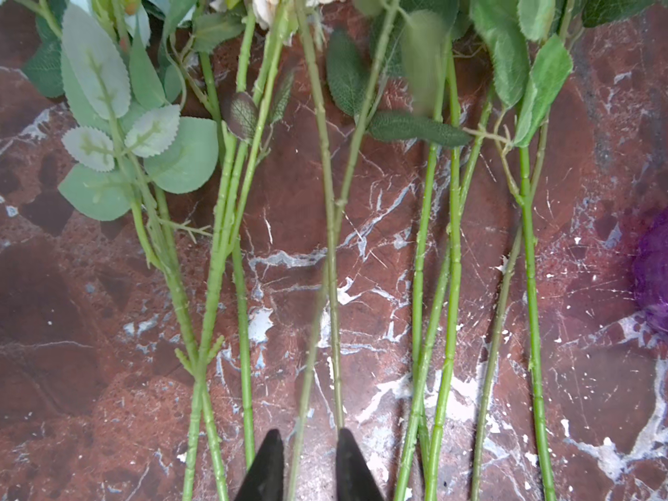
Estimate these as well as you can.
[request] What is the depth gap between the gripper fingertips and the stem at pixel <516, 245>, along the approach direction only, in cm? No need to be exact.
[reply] Close to 11 cm.
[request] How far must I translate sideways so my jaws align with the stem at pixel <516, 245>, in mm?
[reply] Close to 129 mm to the right.
